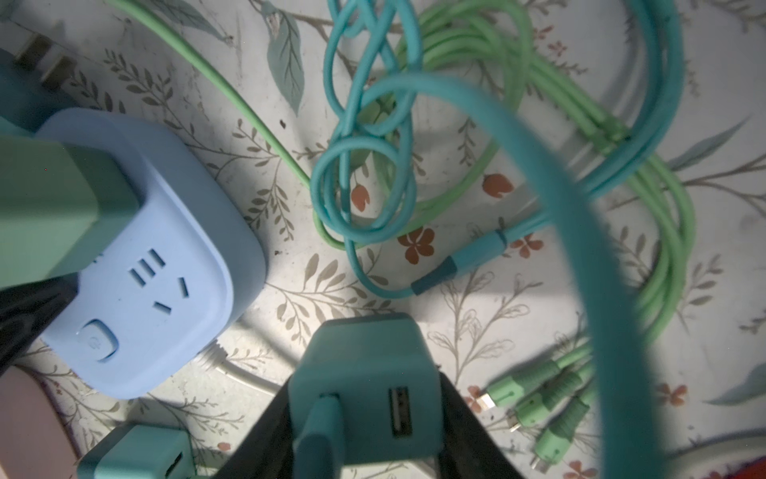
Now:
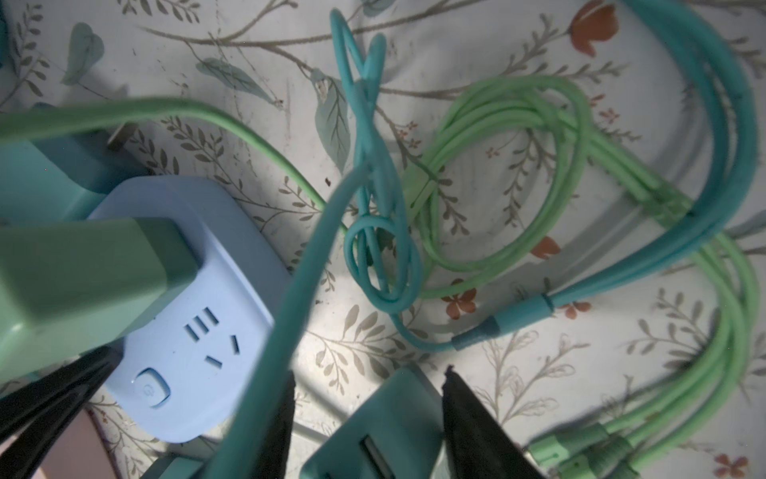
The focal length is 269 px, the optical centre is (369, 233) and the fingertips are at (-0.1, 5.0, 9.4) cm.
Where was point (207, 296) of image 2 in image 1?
[152, 236]
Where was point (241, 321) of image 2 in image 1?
[189, 261]
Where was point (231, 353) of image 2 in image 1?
[180, 297]
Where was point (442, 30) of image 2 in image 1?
out of view
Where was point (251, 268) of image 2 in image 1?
[200, 207]
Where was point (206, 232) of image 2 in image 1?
[147, 166]
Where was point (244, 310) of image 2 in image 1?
[191, 248]
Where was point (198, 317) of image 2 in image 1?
[144, 259]
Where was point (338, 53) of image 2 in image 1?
out of view
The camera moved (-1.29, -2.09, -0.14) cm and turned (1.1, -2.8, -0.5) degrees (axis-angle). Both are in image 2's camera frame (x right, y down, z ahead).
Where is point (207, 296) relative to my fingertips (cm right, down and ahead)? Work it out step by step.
Same point in image 1: (152, 236)
Lens distortion: small
Corrected for the turn = (152, 236) rotated by (-1.1, 2.8, 0.5) degrees = (173, 239)
Disparity in y = 239 - 296 = -57 px
Pixels from centre = 239 - 233 = 6 px
Depth = (focal length * move down - pixels from centre * move ahead) / disparity = (269 * (-2.09) - 6 * (-0.14)) / (-57) = (-562.21 - (-0.84)) / (-57) = -561.37 / (-57) = 9.8 cm
Right of the camera = (x - centre x) * depth / focal length = (207 - 369) * 9.8 / 269 = -5.9 cm
Down from the camera = (y - centre y) * depth / focal length = (296 - 233) * 9.8 / 269 = 2.3 cm
Offset = (right, down, depth) - fingertips = (-5.9, 2.3, 9.8) - (-0.1, 5.0, 9.4) = (-5.8, -2.7, 0.4) cm
Between the fingers? no
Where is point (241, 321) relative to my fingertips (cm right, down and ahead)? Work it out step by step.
Same point in image 1: (189, 261)
Lens distortion: small
Corrected for the turn = (189, 261) rotated by (-1.1, 2.8, 0.5) degrees = (207, 264)
Disparity in y = 264 - 321 = -57 px
Pixels from centre = 264 - 233 = 31 px
Depth = (focal length * move down - pixels from centre * move ahead) / disparity = (269 * (-2.09) - 31 * (-0.14)) / (-57) = (-562.21 - (-4.34)) / (-57) = -557.87 / (-57) = 9.8 cm
Right of the camera ≈ -4.6 cm
Down from the camera ≈ 3.0 cm
Offset = (right, down, depth) - fingertips = (-4.6, 3.0, 9.8) - (-0.1, 5.0, 9.4) = (-4.5, -2.0, 0.4) cm
Between the fingers? maybe
